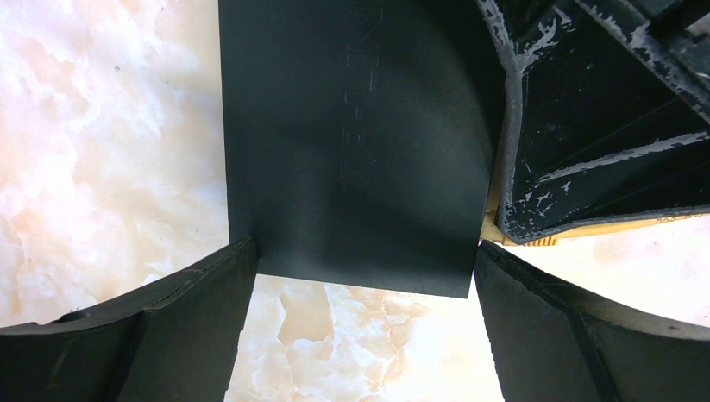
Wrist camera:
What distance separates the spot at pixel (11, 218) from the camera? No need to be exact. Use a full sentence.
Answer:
The spot at pixel (11, 218) has a depth from the camera of 19 cm.
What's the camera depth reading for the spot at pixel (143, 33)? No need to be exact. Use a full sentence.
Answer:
The camera's distance to the spot at pixel (143, 33) comes out to 16 cm.
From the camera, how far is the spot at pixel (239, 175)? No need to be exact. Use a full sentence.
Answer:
From the look of it, the spot at pixel (239, 175) is 14 cm from the camera.
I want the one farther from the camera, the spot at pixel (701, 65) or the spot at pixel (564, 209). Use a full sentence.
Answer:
Of the spot at pixel (701, 65) and the spot at pixel (564, 209), the one sitting further away is the spot at pixel (564, 209).
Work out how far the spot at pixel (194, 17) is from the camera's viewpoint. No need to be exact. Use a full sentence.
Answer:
From the lens, the spot at pixel (194, 17) is about 15 cm away.
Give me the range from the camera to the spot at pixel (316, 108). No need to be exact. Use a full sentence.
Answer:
The image puts the spot at pixel (316, 108) at a depth of 13 cm.
